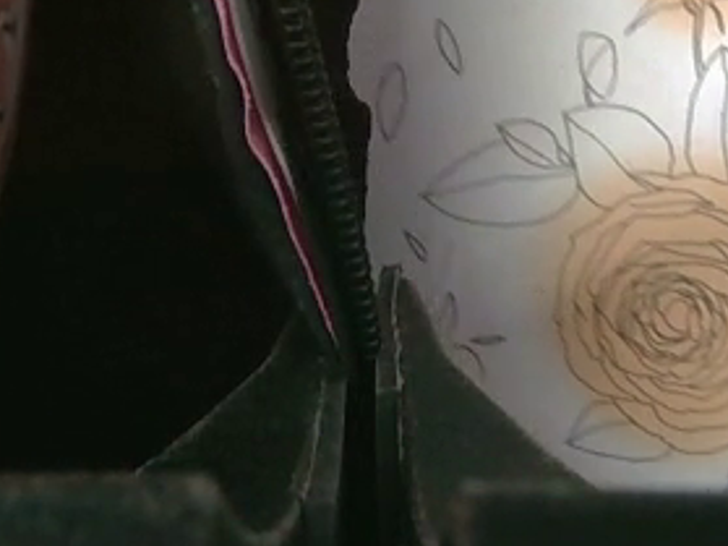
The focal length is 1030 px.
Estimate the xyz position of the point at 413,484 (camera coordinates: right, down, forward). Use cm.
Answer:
(0.4, 1.6, 8.1)

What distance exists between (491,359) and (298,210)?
2.62 inches

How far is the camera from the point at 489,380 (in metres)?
0.172

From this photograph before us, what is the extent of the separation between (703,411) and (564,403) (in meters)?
0.021

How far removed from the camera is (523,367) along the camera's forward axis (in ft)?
0.554

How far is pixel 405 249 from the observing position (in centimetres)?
17.3

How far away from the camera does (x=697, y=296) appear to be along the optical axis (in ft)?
0.510

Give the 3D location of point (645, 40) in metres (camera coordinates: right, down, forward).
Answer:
(0.042, -0.035, 0.151)

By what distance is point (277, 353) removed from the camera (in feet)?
0.378

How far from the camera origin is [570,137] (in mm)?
158

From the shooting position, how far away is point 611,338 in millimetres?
162

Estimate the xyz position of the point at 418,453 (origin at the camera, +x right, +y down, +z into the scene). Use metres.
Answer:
(0.005, 0.015, 0.088)

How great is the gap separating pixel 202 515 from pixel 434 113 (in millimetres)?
135

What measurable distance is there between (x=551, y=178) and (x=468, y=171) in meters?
0.014

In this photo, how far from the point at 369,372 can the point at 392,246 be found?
0.218 feet

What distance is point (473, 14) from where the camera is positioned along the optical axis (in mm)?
161

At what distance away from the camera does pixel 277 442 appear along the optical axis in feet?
0.294
